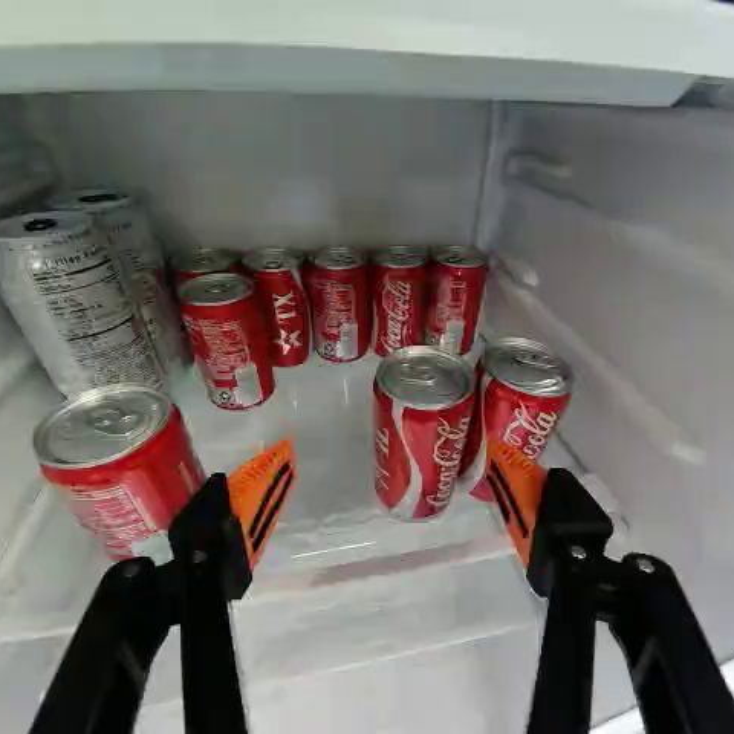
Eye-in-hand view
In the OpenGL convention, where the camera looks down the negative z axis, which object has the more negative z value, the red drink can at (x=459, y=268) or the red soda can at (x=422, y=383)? The red drink can.
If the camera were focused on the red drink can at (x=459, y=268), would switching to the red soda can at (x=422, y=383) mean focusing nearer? Yes.
